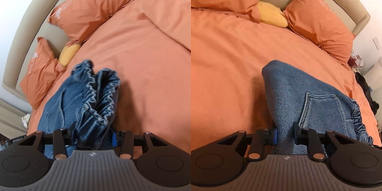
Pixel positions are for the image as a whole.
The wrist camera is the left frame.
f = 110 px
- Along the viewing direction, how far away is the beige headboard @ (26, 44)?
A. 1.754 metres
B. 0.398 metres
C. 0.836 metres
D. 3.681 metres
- C.
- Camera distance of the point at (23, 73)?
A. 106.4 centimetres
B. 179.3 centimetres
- A.
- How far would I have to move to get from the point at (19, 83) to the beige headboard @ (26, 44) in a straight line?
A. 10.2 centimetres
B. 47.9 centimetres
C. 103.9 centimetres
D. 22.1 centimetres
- B.
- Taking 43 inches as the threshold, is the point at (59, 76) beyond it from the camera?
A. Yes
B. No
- B.
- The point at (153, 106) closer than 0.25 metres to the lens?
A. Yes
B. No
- A.
